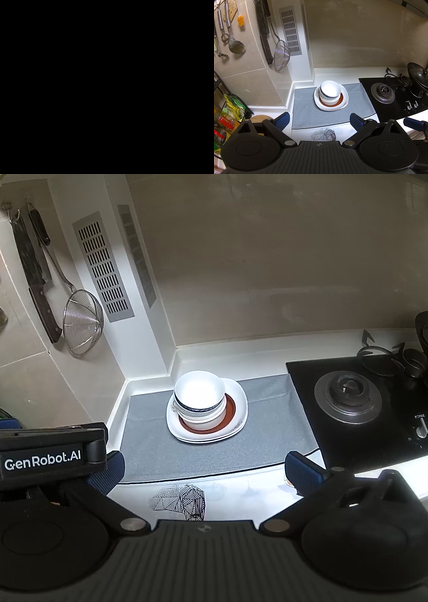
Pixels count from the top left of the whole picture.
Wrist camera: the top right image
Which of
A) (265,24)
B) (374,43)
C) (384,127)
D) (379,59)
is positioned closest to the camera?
(384,127)

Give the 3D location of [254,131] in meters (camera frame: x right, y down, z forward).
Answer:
(-0.056, 0.037, 0.065)

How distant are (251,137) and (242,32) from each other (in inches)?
15.54

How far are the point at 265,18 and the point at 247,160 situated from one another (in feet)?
1.52

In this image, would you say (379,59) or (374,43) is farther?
(379,59)

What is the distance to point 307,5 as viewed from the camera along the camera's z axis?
48.1 centimetres

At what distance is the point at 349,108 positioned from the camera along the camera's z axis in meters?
0.59

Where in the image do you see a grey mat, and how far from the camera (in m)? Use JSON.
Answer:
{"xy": [304, 113], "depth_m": 0.593}

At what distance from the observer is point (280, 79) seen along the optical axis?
525 millimetres

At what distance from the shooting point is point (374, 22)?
1.765ft

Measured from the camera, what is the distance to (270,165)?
0.04 meters

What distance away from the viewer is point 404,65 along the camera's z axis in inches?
30.40

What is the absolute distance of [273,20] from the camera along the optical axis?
1.297 feet

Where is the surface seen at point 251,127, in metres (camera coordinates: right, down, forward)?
(-0.063, 0.036, 0.069)

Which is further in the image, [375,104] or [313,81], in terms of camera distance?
[313,81]

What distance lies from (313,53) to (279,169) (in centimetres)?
76.4

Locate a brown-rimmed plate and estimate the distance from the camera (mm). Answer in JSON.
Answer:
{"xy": [341, 100], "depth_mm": 613}

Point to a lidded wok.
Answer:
(419, 79)

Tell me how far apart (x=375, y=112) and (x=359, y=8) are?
69.1cm

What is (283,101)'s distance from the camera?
55.2cm
